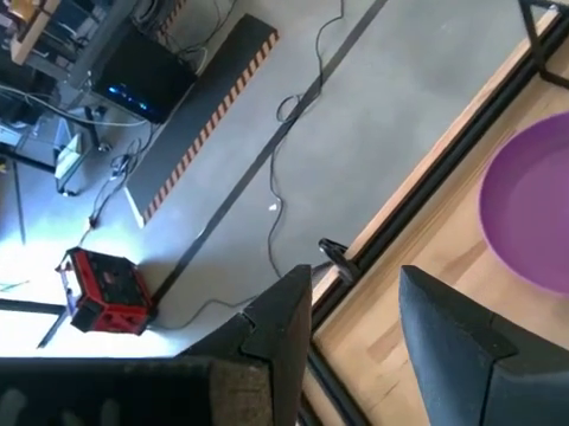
farthest of the surface at (65,62) and the surface at (554,257) ... The surface at (65,62).
larger camera distance the surface at (32,220) or the surface at (283,55) ... The surface at (32,220).
distant one of the surface at (51,250), the surface at (326,349) ... The surface at (51,250).
depth at the surface at (516,182) ... 0.4 metres.
